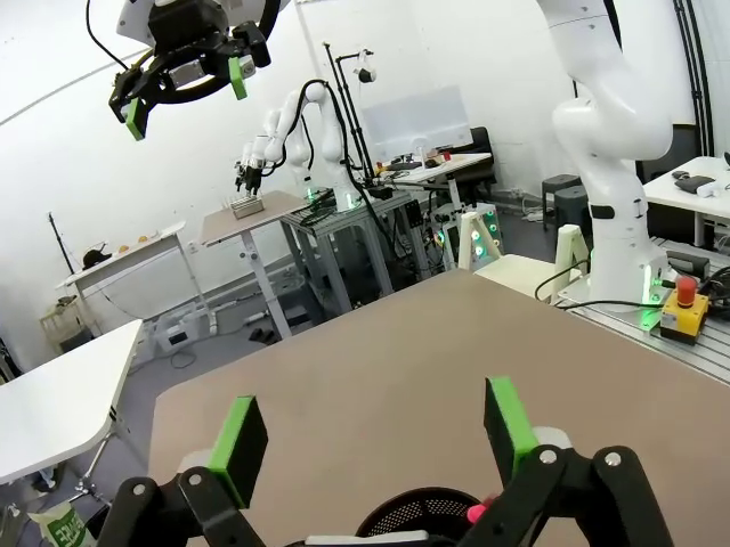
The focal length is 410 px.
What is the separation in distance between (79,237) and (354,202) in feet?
8.945

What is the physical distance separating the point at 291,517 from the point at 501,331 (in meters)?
0.361

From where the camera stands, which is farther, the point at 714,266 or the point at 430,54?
the point at 430,54

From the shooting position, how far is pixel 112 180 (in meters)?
3.192

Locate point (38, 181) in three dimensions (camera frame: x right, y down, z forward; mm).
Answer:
(-3021, -923, 2860)

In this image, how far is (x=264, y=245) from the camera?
4069mm

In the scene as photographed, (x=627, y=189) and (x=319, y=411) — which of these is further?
(x=627, y=189)

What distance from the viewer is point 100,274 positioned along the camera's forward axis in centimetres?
310.1

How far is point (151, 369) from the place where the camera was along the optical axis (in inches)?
120.21

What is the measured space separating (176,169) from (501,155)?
313.7 centimetres

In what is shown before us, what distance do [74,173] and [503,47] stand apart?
4032mm

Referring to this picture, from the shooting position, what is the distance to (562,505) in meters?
0.090

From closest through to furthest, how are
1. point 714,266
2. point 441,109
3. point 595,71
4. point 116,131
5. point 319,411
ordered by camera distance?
1. point 319,411
2. point 595,71
3. point 714,266
4. point 441,109
5. point 116,131

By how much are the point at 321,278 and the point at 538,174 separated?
7.511ft

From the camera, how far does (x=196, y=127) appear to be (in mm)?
3416

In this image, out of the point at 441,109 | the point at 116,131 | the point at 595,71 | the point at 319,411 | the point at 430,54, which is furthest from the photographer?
the point at 430,54

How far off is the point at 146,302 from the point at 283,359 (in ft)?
11.602

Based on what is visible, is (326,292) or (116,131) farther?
(116,131)

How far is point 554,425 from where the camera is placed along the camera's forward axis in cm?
36.4

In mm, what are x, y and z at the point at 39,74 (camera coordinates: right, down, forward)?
(-3037, -1925, 2587)

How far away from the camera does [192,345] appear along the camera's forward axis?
128.77 inches

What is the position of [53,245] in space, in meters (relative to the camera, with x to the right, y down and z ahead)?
(-2.922, -0.341, 3.059)

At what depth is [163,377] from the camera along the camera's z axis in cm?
285.5
